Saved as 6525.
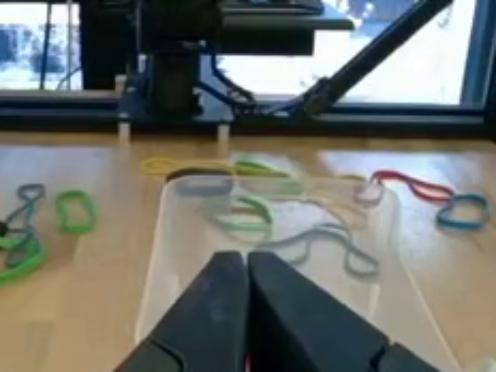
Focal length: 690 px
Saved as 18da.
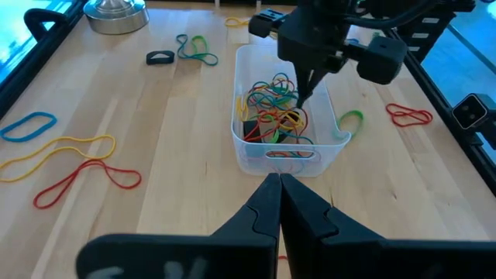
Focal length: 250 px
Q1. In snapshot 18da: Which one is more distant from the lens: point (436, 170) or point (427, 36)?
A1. That's point (427, 36).

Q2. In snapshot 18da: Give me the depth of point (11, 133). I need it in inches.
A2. Around 14.3 in.

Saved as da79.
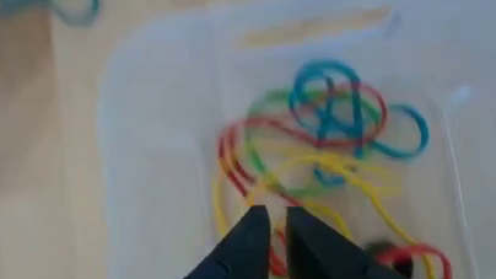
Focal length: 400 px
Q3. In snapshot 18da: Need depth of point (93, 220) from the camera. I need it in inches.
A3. About 11.5 in.

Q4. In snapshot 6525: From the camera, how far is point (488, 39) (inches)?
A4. The camera is 30.9 in from point (488, 39).

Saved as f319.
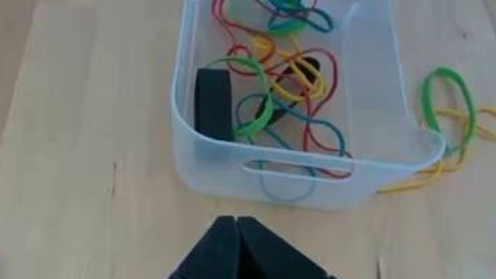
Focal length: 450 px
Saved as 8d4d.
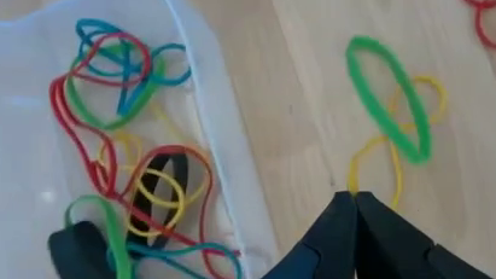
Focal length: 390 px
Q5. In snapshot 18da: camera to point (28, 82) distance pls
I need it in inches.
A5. Depth: 16.8 in.

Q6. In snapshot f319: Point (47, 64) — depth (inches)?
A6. Around 11.7 in.

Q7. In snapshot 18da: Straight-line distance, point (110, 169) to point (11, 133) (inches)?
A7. ~6.8 in

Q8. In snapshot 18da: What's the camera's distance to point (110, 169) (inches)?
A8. Approximately 13.2 in.

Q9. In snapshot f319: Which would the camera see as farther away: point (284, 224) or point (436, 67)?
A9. I'd go with point (436, 67).

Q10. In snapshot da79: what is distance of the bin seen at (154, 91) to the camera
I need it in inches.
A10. 8.4 in.

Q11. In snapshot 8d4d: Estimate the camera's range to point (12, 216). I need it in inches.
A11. About 10.6 in from the camera.

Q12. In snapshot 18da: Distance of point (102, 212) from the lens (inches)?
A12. I'd say 11.7 in.

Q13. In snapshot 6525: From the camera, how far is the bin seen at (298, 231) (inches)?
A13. Roughly 21.8 in.

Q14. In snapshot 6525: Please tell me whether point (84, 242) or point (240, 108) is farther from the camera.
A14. Point (240, 108) is further.

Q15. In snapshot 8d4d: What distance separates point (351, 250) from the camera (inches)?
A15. Roughly 2.7 in from the viewpoint.

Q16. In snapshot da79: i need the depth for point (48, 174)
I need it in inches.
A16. Roughly 8.4 in.

